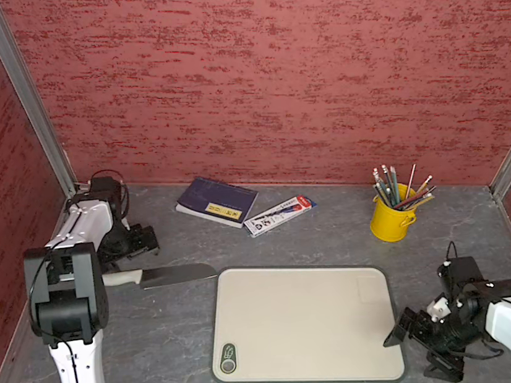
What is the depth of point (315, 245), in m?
1.110
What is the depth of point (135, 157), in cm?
120.2
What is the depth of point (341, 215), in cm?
117.6
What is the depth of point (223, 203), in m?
1.178
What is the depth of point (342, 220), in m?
1.161
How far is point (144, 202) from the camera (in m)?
1.198
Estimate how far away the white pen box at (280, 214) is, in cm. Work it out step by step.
Endpoints: (249, 230), (311, 199)
Actual span ≈ 18.9 cm
Span in the image = √((311 − 249)² + (230 − 199)²) = 69 px
Focal length ≈ 450 px
Distance from the camera = focal length × actual span / span in the image = 450 × 18.9 / 69 = 123.3 cm
